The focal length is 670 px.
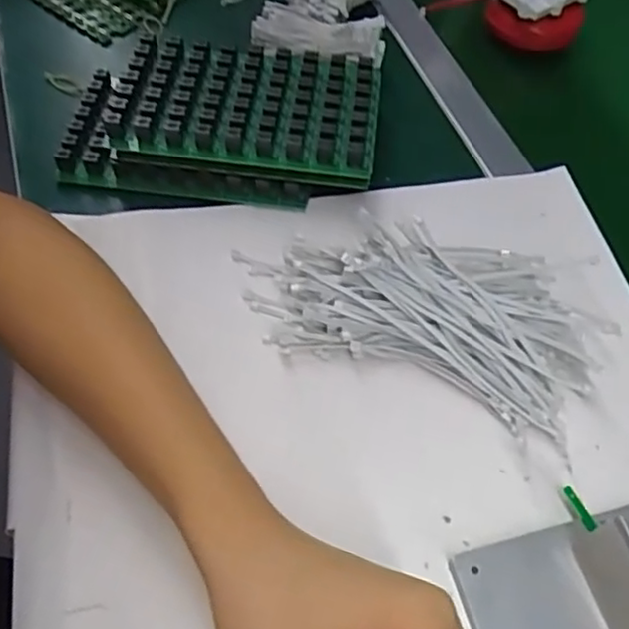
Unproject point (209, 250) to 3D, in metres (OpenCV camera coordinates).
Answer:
(-0.072, -0.044, 0.458)

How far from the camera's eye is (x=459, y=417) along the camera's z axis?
395 millimetres

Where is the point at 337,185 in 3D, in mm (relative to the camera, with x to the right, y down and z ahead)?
(16, -90, 465)

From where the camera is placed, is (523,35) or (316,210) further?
(523,35)

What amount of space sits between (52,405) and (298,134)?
0.768 ft

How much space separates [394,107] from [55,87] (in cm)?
27.8

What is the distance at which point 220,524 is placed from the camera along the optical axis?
0.273 meters

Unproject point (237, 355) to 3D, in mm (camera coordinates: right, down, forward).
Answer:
(-48, 26, 417)

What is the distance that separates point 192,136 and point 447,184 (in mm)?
191

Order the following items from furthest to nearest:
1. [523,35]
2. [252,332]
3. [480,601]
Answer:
[523,35], [252,332], [480,601]

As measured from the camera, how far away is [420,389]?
40.2cm

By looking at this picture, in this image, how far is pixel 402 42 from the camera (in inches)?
23.05

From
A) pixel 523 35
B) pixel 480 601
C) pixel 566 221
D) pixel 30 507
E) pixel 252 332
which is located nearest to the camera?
pixel 480 601

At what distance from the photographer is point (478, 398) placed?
15.75 inches

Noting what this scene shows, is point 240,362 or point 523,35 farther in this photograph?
point 523,35

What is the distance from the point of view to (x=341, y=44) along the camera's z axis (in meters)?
0.515

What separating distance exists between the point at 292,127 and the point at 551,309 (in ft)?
0.695

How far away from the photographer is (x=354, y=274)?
41.1 cm

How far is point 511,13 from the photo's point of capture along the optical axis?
0.564 m

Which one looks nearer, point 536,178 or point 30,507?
point 30,507

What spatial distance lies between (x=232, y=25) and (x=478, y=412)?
0.417 m

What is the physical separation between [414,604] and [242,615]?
6.4cm

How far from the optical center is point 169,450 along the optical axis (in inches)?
11.53
